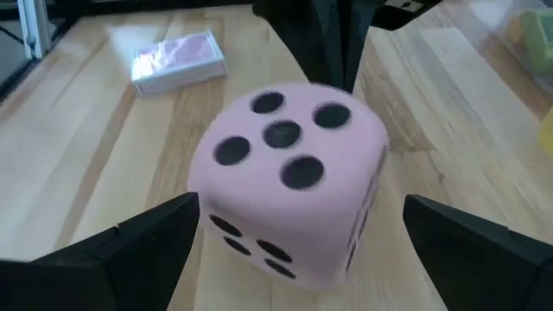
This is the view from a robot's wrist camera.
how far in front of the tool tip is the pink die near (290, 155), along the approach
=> Roughly 0.6 cm ahead of the tips.
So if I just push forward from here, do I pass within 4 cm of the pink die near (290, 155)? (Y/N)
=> Y
